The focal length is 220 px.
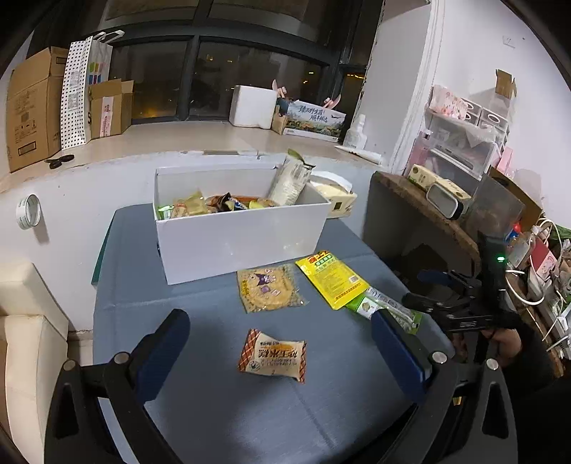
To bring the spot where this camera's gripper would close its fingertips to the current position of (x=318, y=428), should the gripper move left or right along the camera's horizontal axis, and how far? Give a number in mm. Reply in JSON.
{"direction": "right", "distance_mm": 43}

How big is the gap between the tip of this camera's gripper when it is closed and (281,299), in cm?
19.1

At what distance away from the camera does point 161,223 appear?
0.785 feet

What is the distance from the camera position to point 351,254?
472mm

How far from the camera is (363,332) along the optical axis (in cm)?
31.5

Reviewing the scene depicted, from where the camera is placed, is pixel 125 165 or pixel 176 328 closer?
pixel 176 328

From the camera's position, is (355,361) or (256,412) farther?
(355,361)

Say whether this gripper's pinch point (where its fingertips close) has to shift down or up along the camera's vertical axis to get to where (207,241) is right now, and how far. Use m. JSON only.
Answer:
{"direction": "up", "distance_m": 0.043}

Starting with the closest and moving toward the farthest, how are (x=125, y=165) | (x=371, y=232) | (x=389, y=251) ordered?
1. (x=125, y=165)
2. (x=371, y=232)
3. (x=389, y=251)

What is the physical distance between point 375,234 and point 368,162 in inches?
15.59

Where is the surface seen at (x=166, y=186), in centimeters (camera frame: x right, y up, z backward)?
(-23.6, 12.5, -39.5)

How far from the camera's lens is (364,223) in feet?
3.011

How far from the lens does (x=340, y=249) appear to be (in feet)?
1.573

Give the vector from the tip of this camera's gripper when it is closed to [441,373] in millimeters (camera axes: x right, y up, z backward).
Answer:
(58, -11, 77)

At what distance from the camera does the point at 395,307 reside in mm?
337

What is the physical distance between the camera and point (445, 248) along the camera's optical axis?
1.080 m

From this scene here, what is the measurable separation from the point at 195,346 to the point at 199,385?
2.15 inches

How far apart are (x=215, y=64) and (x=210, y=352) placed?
3.491 feet

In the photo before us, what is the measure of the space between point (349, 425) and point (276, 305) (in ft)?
0.661

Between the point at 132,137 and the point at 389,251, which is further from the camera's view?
the point at 389,251

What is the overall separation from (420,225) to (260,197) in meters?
1.160

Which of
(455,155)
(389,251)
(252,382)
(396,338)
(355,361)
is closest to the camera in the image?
(396,338)

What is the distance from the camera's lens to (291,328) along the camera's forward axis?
299 millimetres

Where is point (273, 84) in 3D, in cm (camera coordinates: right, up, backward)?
(-3.7, 72.8, -78.8)

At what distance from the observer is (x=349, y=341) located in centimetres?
29.8

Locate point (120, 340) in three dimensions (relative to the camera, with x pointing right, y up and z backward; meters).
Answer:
(-0.212, -0.124, -0.213)

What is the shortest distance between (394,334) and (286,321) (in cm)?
24.0
